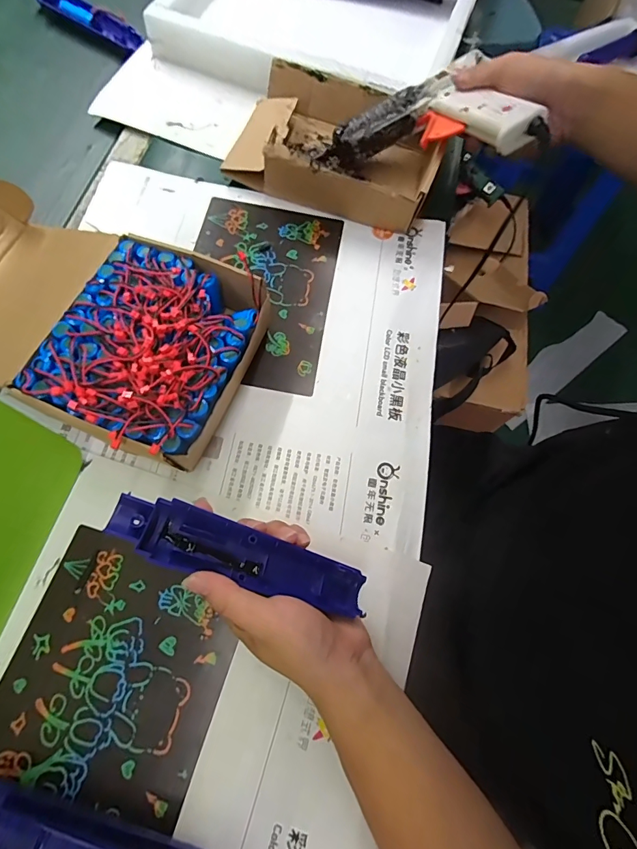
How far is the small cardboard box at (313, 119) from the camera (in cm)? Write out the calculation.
Edge pixels: (249, 117), (434, 179)
Actual size: about 21.3 cm
Apparent size = sqrt((434 - 249)^2 + (179 - 117)^2) = 195 px
Focal length: about 430 px
Depth = focal length * actual size / apparent size = 430 * 21.3 / 195 = 47.0 cm
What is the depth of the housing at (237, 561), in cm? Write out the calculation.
Edge pixels: (112, 514), (358, 596)
Actual size: about 16.9 cm
Apparent size = sqrt((358 - 112)^2 + (596 - 514)^2) = 259 px
Depth = focal length * actual size / apparent size = 430 * 16.9 / 259 = 28.1 cm
